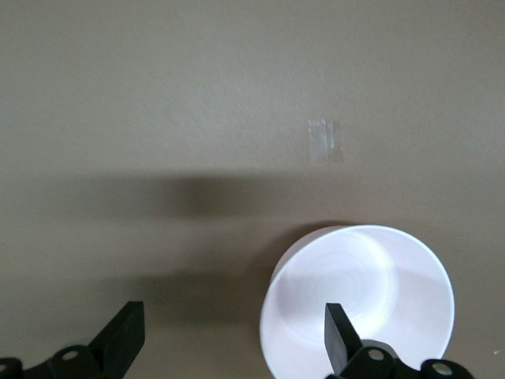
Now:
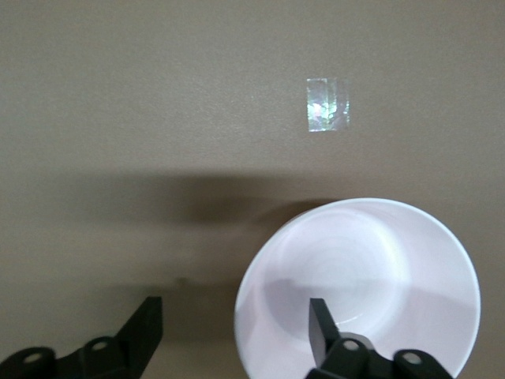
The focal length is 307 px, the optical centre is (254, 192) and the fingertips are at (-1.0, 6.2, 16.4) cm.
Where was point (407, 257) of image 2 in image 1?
[396, 266]
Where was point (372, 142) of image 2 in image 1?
[363, 172]
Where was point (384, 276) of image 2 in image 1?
[377, 284]
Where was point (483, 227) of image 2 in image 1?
[456, 239]
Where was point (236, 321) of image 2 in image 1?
[260, 324]
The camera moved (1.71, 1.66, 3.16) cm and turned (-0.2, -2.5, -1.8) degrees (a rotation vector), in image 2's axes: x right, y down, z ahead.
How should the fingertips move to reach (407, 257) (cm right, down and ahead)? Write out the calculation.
In image 1: (396, 266)
Lens distortion: small
Without the rotation = (396, 266) rotated by (0.2, 2.5, 1.8) degrees = (410, 271)
Disparity in y = 271 - 257 = 14 px
Pixels from centre = 271 - 192 = 79 px
Depth = (focal length × move down - pixels from centre × move ahead) / disparity = (307 × 1.66 - 79 × 3.16) / 14 = (509.62 - 249.64) / 14 = 259.98 / 14 = 18.6 cm
Right of the camera = (x - centre x) × depth / focal length = (407 - 254) × 18.6 / 307 = 9.3 cm
Down from the camera = (y - centre y) × depth / focal length = (257 - 192) × 18.6 / 307 = 3.9 cm
Offset = (right, down, depth) - fingertips = (9.3, 3.9, 18.6) - (-1.0, 6.2, 16.4) = (10.3, -2.3, 2.2) cm
Would the fingertips close on that exact spot? no
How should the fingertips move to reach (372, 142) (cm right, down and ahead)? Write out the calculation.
In image 1: (363, 172)
Lens distortion: small
Without the rotation = (363, 172) rotated by (0.2, 2.5, 1.8) degrees = (379, 174)
Disparity in y = 174 - 142 = 32 px
Pixels from centre = 174 - 192 = -18 px
Depth = (focal length × move down - pixels from centre × move ahead) / disparity = (307 × 1.66 - (-18) × 3.16) / 32 = (509.62 - (-56.88)) / 32 = 566.5 / 32 = 17.7 cm
Right of the camera = (x - centre x) × depth / focal length = (372 - 254) × 17.7 / 307 = 6.8 cm
Down from the camera = (y - centre y) × depth / focal length = (142 - 192) × 17.7 / 307 = -2.9 cm
Offset = (right, down, depth) - fingertips = (6.8, -2.9, 17.7) - (-1.0, 6.2, 16.4) = (7.8, -9.1, 1.3) cm
Would the fingertips close on that exact spot? no
